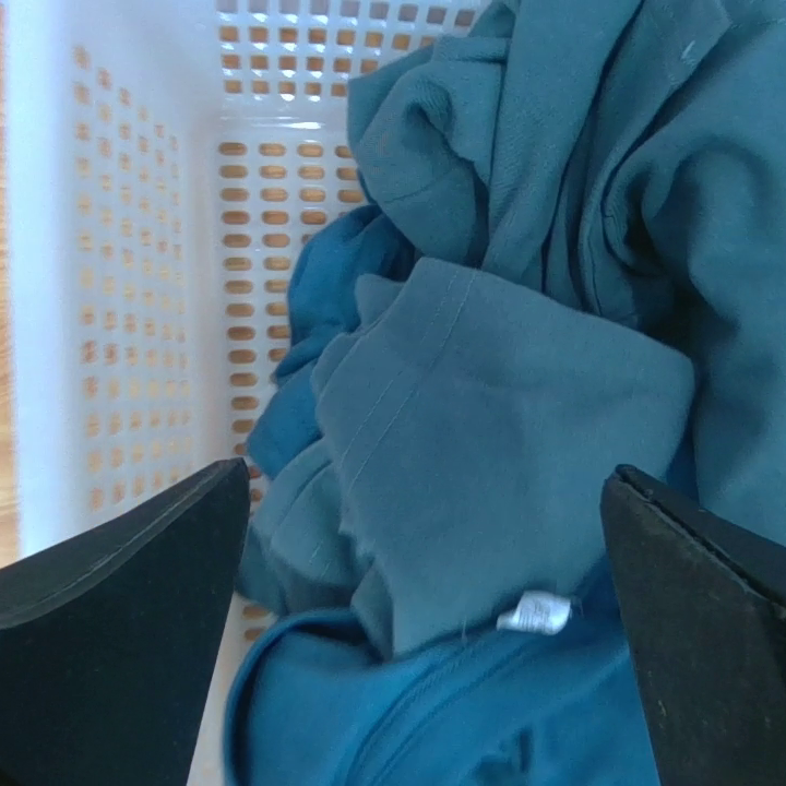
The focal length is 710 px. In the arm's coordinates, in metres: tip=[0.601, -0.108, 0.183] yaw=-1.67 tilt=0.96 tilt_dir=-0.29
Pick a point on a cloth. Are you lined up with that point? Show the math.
Cloth: pixel (359, 247)
Where the gripper would land if lowered vertically: (377, 461)
Error right in the picture ≈ 0.004 m
Error up in the picture ≈ 0.077 m
Picture right, in the arm's axes = (cos(yaw), sin(yaw)) = (cos(-1.67), sin(-1.67)) = (-0.099, -0.995)
Picture up, in the arm's axes = (-sin(yaw), cos(yaw)) = (0.995, -0.099)
Move = error right × picture right + error up × picture up = 0.004 × (-0.099, -0.995) + 0.077 × (0.995, -0.099) = (0.076, -0.012) m
New position = tip + move = (0.601, -0.108) + (0.076, -0.012) = (0.677, -0.120) m
Distance to move = √(0.076² + (-0.012)²) = 0.077 m
Lined up (within 0.02 m)? 0.077 ≥ 0.02, so no
